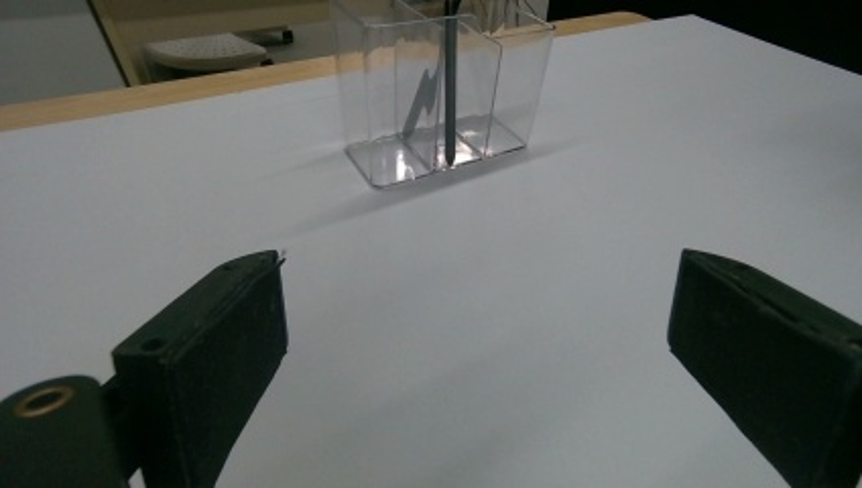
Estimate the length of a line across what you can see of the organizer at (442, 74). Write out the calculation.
Physical size: about 13.1 cm
Opposite edges: (340, 93), (539, 93)
Size in the image = 539 - 340 = 199 px
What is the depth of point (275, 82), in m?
0.43
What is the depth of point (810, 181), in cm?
31.6
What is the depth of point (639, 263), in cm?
24.8
